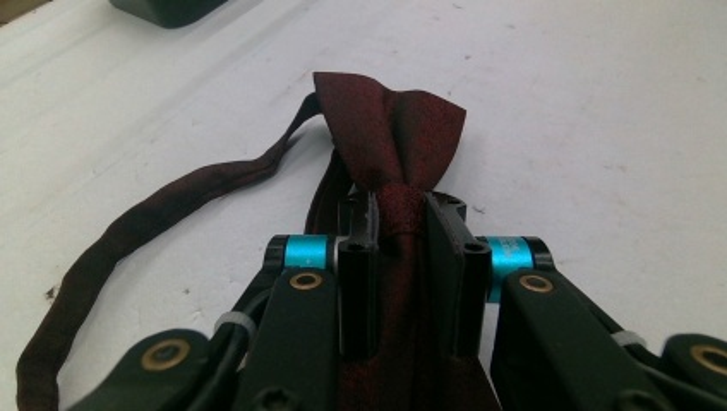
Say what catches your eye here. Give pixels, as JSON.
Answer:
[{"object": "dark red bow tie", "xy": [390, 136]}]

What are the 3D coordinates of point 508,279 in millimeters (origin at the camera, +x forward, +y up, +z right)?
(71, -14, 28)

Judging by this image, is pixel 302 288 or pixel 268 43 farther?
pixel 268 43

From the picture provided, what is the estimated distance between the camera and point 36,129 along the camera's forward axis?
0.191 m

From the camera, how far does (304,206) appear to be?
0.136 m

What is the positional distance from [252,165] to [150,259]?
5.2cm

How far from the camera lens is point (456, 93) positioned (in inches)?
6.42

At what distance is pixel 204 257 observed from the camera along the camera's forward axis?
5.26 inches

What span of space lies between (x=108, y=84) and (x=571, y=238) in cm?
23.8

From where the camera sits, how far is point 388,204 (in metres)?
0.103

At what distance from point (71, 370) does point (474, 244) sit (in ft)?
0.427

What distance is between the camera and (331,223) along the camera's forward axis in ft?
0.400

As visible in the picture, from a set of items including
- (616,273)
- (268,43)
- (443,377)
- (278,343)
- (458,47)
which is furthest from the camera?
(268,43)

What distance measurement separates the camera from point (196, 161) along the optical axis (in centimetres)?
16.1

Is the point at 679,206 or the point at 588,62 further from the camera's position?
the point at 588,62

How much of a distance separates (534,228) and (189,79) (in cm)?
18.3

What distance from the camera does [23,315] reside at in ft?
0.428

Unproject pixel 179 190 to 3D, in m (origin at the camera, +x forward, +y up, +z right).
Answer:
(0.146, 0.006, -0.073)
